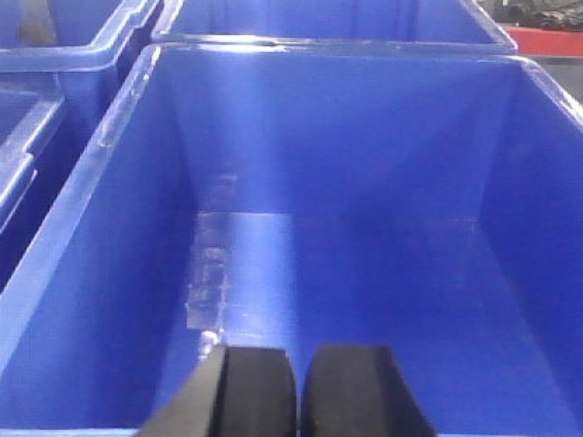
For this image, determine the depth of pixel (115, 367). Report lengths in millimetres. It's roughly 429 millimetres from the lens.
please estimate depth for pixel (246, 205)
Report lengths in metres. The depth is 0.680 metres.
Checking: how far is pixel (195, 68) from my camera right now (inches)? Its depth is about 24.4 inches.
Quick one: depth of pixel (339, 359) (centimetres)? 11.7 centimetres, roughly.
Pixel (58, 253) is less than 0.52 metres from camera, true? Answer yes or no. yes
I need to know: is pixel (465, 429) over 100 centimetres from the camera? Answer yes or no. no
